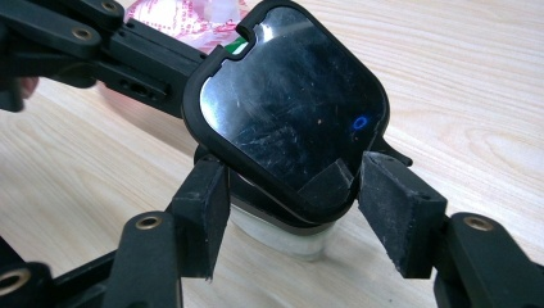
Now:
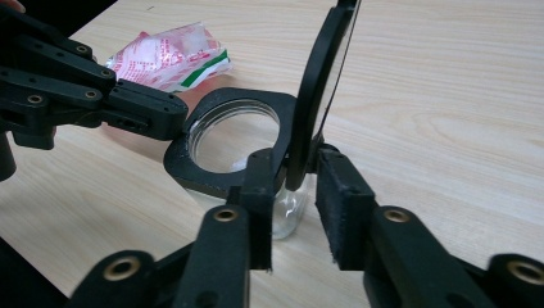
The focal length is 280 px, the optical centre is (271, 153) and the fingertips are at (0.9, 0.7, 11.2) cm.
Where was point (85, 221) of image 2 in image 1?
[80, 205]
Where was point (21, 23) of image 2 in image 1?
out of view
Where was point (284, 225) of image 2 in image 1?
[314, 248]
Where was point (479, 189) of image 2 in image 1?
[539, 226]
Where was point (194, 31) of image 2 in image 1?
out of view
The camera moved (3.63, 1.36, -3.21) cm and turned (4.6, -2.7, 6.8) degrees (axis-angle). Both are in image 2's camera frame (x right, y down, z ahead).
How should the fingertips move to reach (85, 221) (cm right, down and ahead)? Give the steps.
Same point in image 1: (80, 205)
Lens distortion: small
With the camera's turn undone = (80, 205) rotated by (-4.6, 2.7, -6.8) degrees = (104, 248)
Disparity in y = 248 - 221 = 27 px
Pixels from centre = 248 - 153 = 95 px
Depth = (focal length × move down - pixels from centre × move ahead) / disparity = (280 × 1.36 - 95 × (-3.21)) / 27 = (380.8 - (-304.95)) / 27 = 685.75 / 27 = 25.4 cm
Right of the camera ≈ -17.1 cm
Down from the camera ≈ 6.2 cm
Offset = (right, down, depth) - fingertips = (-17.1, 6.2, 25.4) - (0.9, 0.7, 11.2) = (-18.0, 5.5, 14.2) cm
Is that point where the fingertips would close? no
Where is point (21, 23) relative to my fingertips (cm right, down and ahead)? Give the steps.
Same point in image 1: out of view, so can't triangulate
Depth by eye ≈ 14.3 cm
Right of the camera = (x - centre x) × depth / focal length = (21 - 271) × 14.3 / 280 = -12.8 cm
Down from the camera = (y - centre y) × depth / focal length = (23 - 153) × 14.3 / 280 = -6.6 cm
Offset = (right, down, depth) - fingertips = (-12.8, -6.6, 14.3) - (0.9, 0.7, 11.2) = (-13.7, -7.3, 3.1) cm
Is that point where the fingertips would close? no
